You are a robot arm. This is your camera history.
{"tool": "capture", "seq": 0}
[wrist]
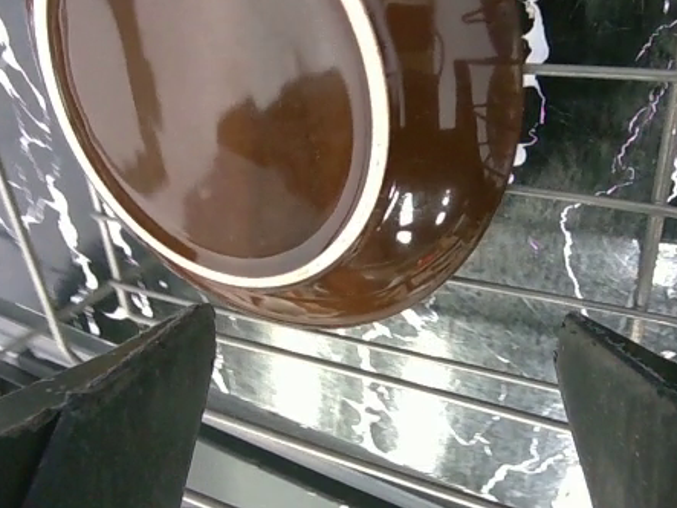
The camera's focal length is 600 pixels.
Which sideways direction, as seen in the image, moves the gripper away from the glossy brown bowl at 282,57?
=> right
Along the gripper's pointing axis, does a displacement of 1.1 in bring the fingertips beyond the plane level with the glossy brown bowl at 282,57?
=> no
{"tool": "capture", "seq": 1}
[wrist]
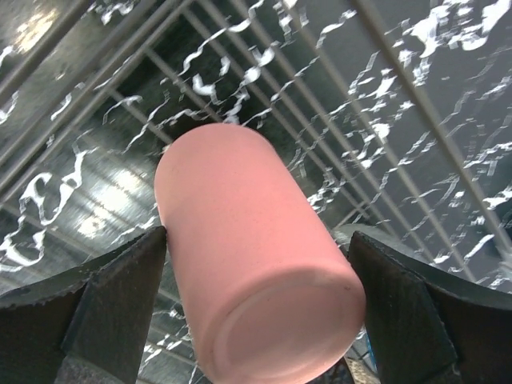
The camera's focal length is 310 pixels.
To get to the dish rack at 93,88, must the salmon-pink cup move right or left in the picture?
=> left
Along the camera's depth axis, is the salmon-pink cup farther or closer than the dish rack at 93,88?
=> closer
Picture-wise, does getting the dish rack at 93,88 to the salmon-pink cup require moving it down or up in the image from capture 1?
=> down
